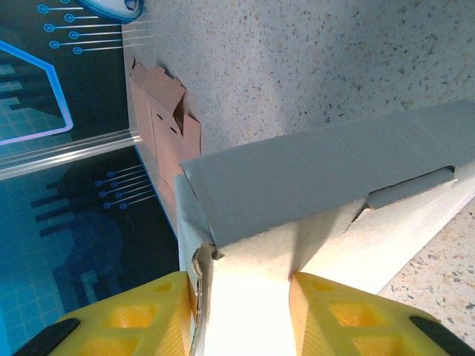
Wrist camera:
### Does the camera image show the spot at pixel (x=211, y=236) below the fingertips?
No.

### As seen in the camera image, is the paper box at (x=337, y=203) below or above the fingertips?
In the camera image, the paper box at (x=337, y=203) is above the fingertips.

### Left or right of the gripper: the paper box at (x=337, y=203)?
Right!

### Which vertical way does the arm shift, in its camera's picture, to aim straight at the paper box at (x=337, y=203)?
Head up to aim at the paper box at (x=337, y=203).

